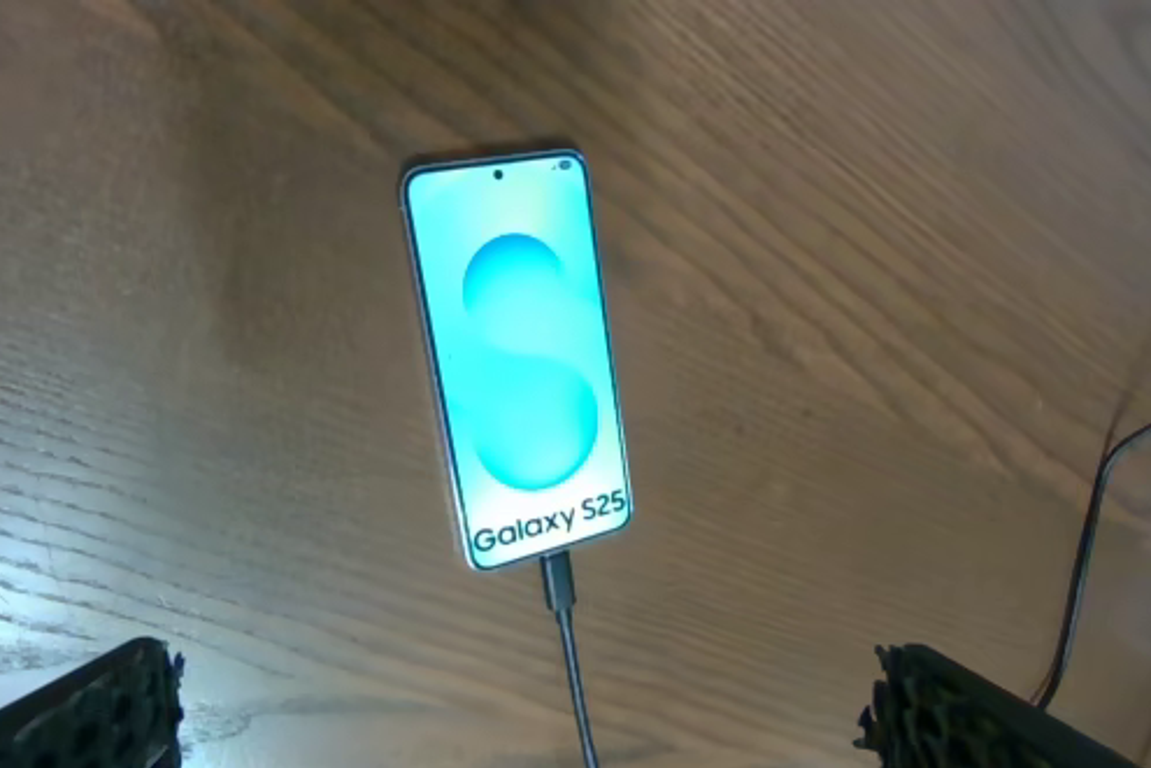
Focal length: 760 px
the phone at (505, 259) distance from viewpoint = 26.7 centimetres.
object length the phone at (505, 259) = 14.4 centimetres.
